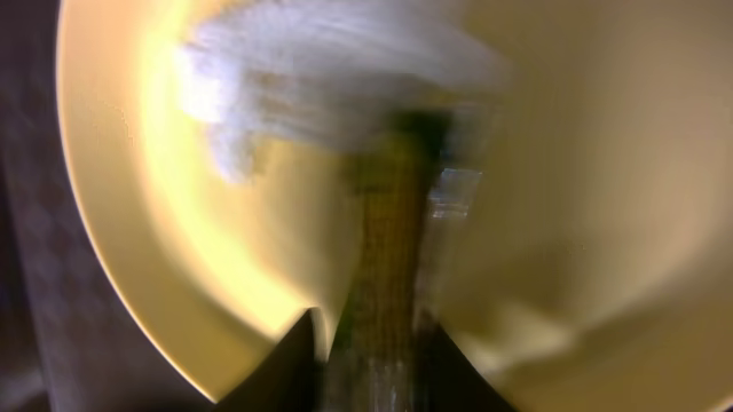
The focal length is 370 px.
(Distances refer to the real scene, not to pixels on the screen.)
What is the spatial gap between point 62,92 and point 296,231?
0.250 ft

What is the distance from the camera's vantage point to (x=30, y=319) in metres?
0.150

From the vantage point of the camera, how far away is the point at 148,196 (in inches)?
4.59

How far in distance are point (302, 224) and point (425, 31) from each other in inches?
2.50

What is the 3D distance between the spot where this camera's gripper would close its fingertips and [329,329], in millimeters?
16

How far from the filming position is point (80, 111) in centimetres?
10.8

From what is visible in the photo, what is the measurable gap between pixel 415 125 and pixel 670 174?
61mm

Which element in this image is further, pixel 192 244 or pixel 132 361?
pixel 132 361

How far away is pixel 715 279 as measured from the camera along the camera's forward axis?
8.2 cm

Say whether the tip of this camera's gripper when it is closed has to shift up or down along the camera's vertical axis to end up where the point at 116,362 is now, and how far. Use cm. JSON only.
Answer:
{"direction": "down", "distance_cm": 2.6}

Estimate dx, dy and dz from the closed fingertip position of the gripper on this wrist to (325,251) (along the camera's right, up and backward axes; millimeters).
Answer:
(-10, 21, -12)

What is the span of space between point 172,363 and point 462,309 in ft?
0.274

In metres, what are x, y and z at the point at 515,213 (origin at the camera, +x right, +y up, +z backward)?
(0.040, -0.002, -0.097)

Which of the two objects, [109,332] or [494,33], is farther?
[109,332]

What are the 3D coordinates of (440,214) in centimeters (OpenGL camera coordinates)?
(2.0, -0.3, -9.5)

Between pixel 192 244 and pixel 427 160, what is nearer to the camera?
pixel 427 160

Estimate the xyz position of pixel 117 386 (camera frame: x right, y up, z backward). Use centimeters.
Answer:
(-9.5, -7.0, -14.2)

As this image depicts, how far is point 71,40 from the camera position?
0.104 m

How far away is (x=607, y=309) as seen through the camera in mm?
93

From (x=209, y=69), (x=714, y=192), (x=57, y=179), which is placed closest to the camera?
(x=714, y=192)

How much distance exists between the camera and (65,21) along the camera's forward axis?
102 mm

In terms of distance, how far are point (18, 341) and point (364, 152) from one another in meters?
0.169

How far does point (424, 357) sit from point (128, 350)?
0.398ft

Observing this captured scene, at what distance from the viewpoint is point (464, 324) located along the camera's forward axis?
0.337 feet

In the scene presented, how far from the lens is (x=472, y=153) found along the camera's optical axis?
0.096 metres

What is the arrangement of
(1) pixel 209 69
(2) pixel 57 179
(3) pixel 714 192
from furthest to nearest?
(2) pixel 57 179
(1) pixel 209 69
(3) pixel 714 192

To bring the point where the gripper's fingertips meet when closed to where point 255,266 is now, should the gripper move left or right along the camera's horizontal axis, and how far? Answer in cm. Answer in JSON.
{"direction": "left", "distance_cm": 3.3}
